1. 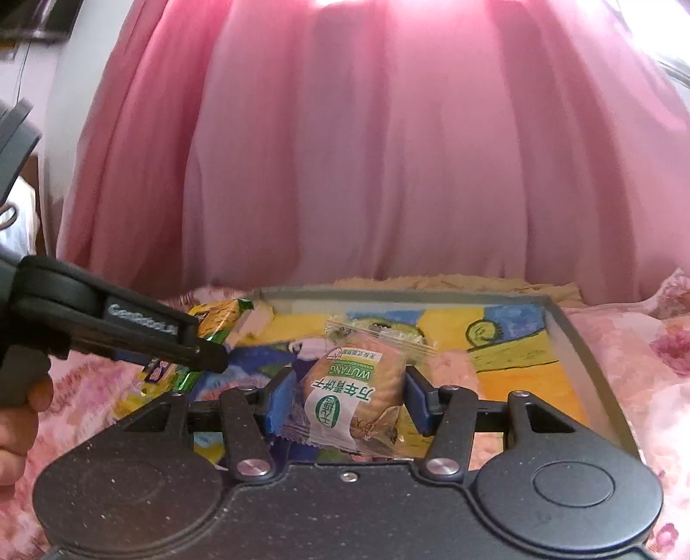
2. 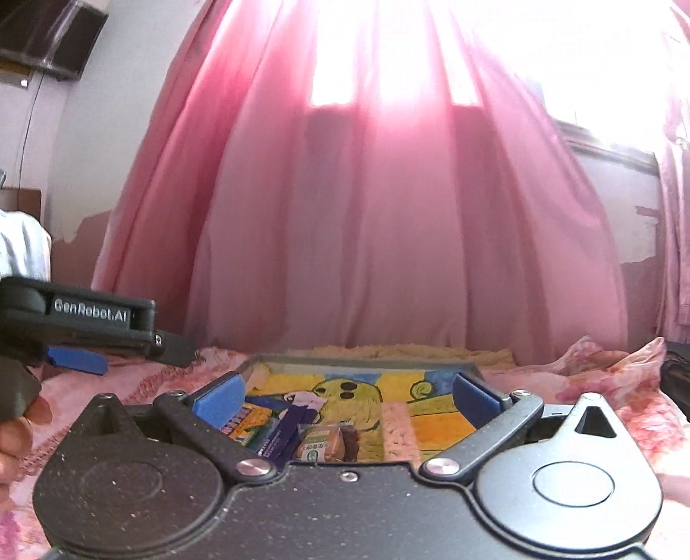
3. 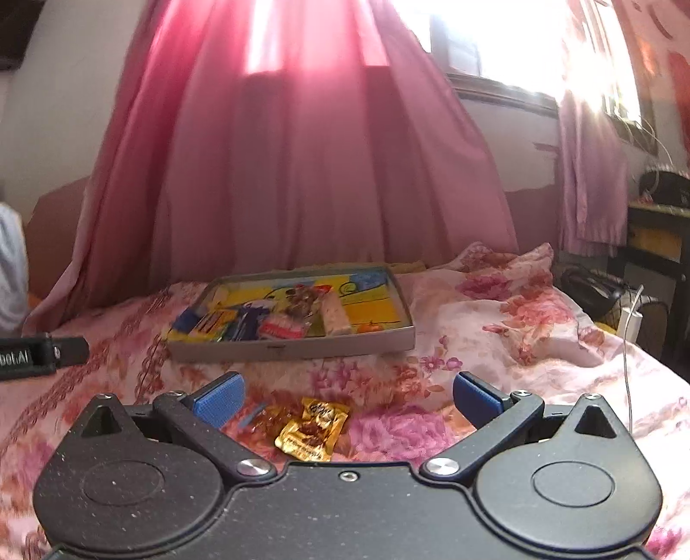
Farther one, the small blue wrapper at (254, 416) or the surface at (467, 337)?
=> The surface at (467, 337)
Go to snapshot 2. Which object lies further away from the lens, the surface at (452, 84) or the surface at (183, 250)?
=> The surface at (183, 250)
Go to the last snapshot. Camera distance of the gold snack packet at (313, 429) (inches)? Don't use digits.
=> Fourteen inches
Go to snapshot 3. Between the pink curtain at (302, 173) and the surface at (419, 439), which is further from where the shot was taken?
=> The pink curtain at (302, 173)
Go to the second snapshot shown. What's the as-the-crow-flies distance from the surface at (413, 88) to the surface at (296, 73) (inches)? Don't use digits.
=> Ten inches
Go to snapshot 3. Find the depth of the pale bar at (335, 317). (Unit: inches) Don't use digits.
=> Eighteen inches
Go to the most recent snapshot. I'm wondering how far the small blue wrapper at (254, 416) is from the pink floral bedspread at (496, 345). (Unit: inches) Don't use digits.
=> Thirteen inches
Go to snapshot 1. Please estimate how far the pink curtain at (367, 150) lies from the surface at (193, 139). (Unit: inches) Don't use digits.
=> Eleven inches
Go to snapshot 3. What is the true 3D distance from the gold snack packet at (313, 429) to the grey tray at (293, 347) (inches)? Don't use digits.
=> Four inches
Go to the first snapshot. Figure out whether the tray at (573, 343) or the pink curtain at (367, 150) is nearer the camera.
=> The tray
